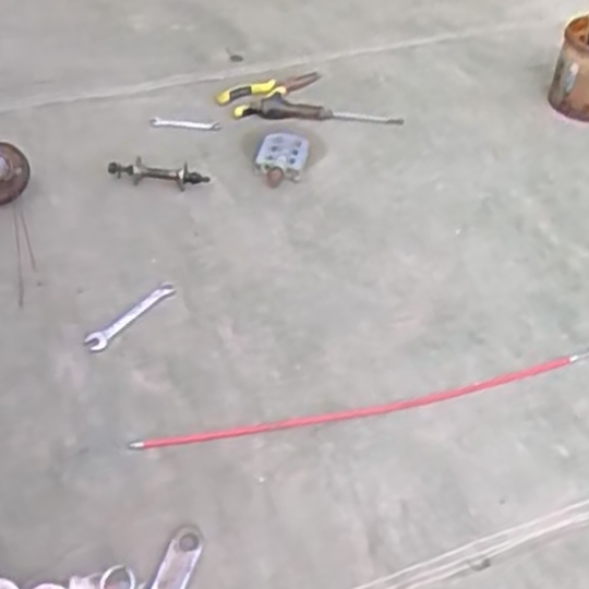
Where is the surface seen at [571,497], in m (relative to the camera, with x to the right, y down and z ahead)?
(0.283, 0.208, 0.871)

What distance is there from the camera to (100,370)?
2.987ft

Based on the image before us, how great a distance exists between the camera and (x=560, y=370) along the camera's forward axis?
0.979 meters

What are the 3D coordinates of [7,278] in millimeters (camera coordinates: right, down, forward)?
(-354, -19, 983)

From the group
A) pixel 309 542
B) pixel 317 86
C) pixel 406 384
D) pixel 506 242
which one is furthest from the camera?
pixel 317 86

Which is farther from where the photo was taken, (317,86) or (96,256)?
(317,86)

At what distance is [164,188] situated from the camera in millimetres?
1097

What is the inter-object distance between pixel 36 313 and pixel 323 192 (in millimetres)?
418

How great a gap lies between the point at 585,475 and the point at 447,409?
15.4 cm

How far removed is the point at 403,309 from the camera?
102.0cm

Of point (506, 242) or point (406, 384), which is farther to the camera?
point (506, 242)

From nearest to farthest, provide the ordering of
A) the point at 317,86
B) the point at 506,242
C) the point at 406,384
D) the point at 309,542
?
the point at 309,542 < the point at 406,384 < the point at 506,242 < the point at 317,86

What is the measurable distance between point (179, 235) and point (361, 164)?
289mm

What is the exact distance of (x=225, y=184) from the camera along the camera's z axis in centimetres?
111.0

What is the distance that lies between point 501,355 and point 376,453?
21.6 centimetres

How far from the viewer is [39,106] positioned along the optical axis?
1221 millimetres

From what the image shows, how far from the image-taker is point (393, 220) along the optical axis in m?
1.107

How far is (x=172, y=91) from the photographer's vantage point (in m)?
1.272

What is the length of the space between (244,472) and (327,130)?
1.855 ft

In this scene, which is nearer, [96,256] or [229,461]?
[229,461]

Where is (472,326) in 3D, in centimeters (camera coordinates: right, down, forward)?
(21.6, 3.8, 101.1)

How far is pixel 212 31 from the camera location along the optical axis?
1.354m

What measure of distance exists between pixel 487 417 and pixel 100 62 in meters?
0.822
